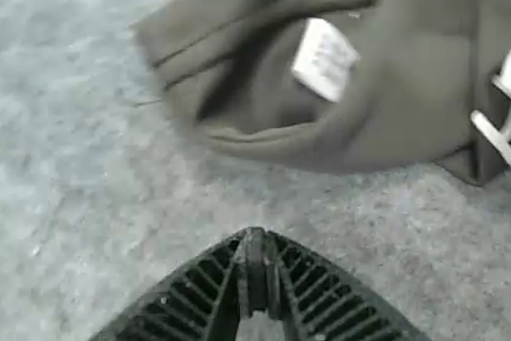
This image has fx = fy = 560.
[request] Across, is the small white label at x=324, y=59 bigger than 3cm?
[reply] No.
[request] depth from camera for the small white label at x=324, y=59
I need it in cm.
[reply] About 12.5cm.
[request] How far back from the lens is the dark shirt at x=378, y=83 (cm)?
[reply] About 13.1cm.
